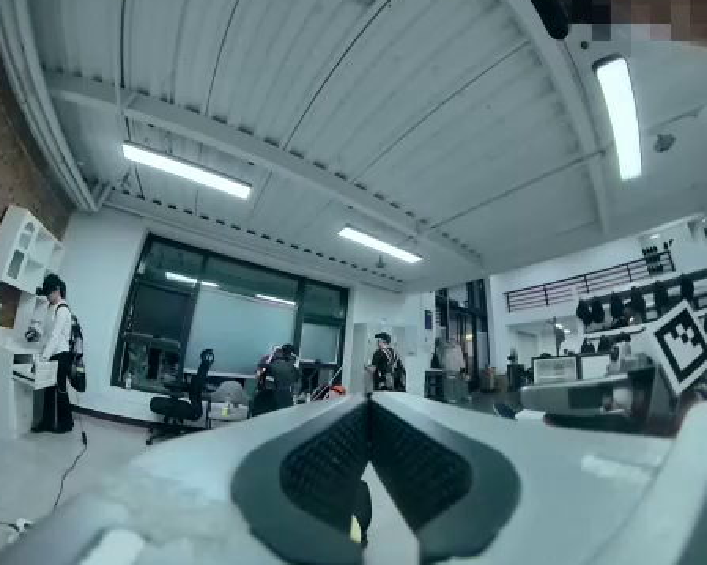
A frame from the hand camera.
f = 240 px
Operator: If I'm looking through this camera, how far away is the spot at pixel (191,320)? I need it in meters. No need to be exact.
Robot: ~3.02 meters
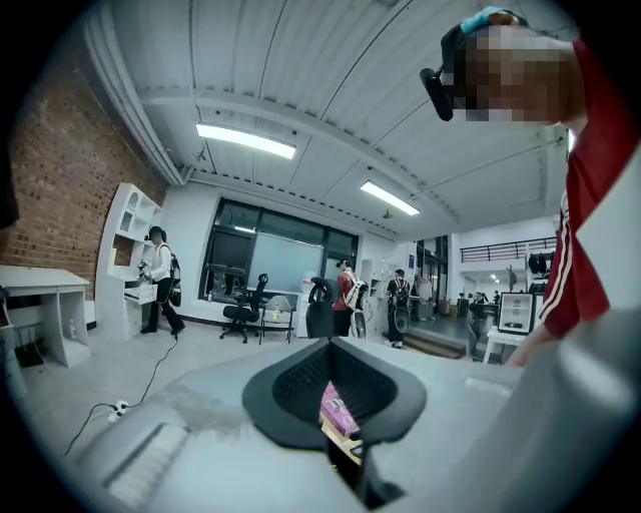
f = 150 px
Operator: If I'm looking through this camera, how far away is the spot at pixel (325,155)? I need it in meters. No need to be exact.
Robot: ~1.88 meters
